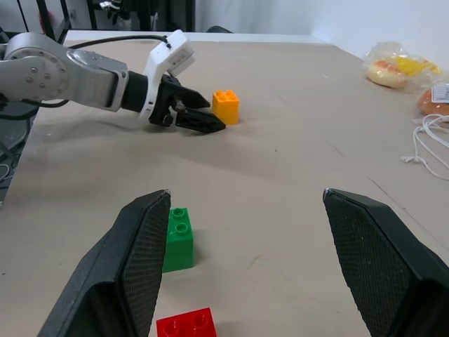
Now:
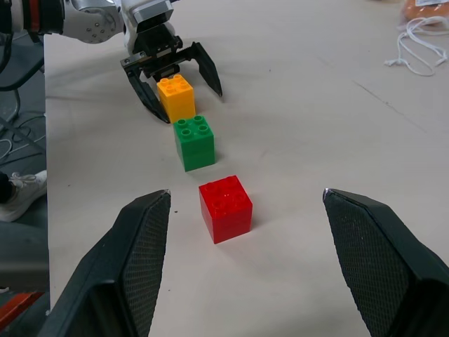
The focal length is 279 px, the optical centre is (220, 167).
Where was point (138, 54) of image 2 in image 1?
moved
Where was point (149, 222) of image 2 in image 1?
on the gripper
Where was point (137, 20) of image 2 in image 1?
moved
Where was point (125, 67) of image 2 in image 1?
moved
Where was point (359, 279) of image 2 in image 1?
on the gripper
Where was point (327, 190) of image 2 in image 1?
on the gripper
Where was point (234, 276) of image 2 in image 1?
out of view
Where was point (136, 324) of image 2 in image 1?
on the gripper
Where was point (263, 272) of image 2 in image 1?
out of view
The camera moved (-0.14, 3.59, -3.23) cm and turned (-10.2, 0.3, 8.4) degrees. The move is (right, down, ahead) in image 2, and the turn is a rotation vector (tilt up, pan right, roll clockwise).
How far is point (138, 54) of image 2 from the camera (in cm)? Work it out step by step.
Match in image 1: it moved, so can't triangulate
Estimated depth ≈ 31.7 cm
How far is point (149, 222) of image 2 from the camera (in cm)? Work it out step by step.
Match in image 1: it moves with the camera, so can't triangulate
Estimated depth ≈ 7.6 cm
